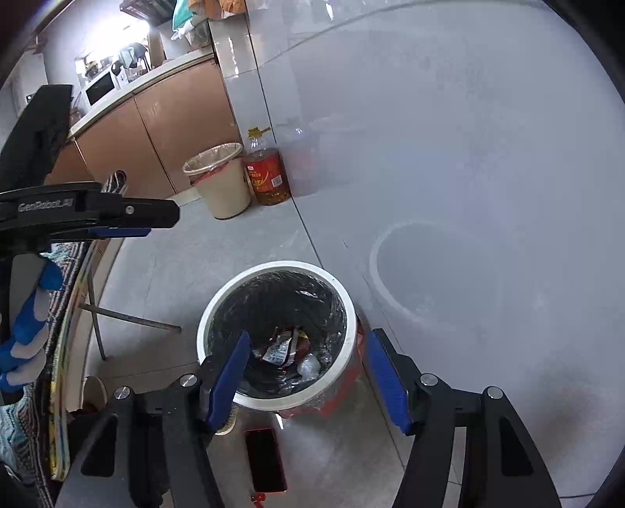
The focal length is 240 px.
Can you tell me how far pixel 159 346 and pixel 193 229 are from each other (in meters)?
0.589

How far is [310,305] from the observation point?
1.489 feet

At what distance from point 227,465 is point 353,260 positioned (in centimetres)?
52.1

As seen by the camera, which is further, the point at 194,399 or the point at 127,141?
the point at 127,141

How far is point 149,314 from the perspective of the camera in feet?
2.409

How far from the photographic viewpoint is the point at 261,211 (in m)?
1.025

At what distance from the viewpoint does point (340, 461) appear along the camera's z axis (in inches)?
15.15

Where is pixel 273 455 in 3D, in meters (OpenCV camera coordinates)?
(-0.078, 0.398, 0.407)

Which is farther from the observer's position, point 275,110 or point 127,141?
point 127,141

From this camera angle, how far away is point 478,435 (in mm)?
47

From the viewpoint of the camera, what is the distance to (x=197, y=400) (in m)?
0.066

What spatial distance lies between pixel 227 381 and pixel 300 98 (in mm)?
389

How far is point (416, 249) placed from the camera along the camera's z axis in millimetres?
165

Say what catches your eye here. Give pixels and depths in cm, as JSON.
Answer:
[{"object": "white bin", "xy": [344, 297], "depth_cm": 35.7}]

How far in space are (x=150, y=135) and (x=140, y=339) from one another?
0.971 m

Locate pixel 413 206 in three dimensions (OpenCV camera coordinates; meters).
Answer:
(0.071, -0.044, 0.148)

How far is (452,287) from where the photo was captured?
134 mm
